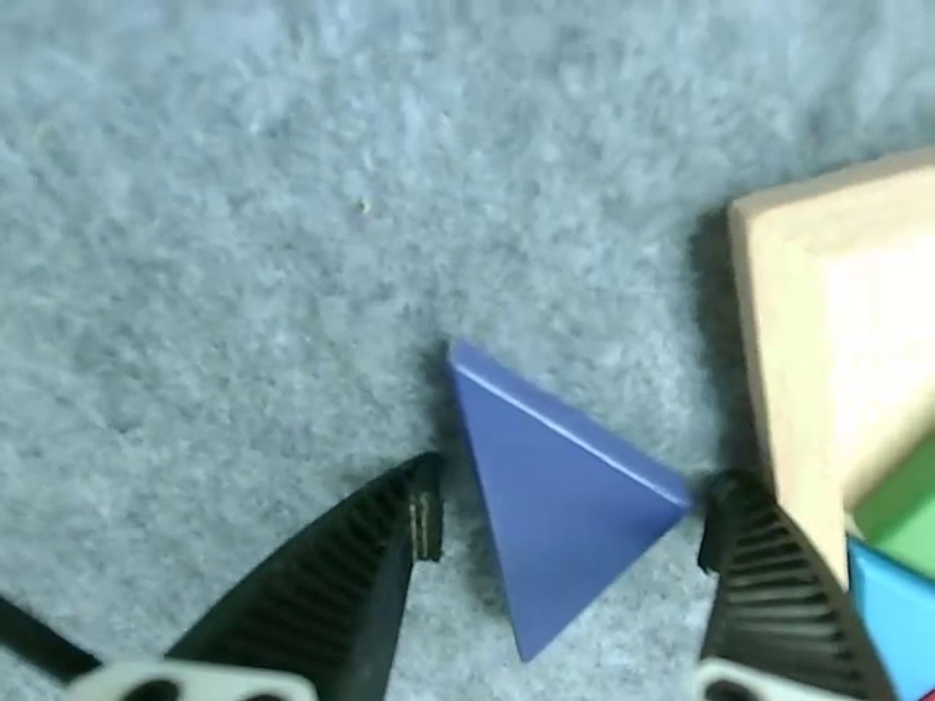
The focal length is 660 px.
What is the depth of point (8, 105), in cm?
9.1
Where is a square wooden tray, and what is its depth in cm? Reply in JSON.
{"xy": [818, 320], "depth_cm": 9.3}
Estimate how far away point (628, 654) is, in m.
0.134
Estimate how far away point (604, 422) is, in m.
0.110
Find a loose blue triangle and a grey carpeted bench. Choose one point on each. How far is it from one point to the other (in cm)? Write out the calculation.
Loose blue triangle: pixel (564, 491), depth ~ 10.6 cm
Grey carpeted bench: pixel (221, 218), depth ~ 9.7 cm
Difference across the image ~ 6.6 cm
Depth difference = 10.6 - 9.7 = 0.9 cm
Total distance = sqrt(difference across the image**2 + depth difference**2) = sqrt(6.6**2 + 0.9**2) = 6.7 cm
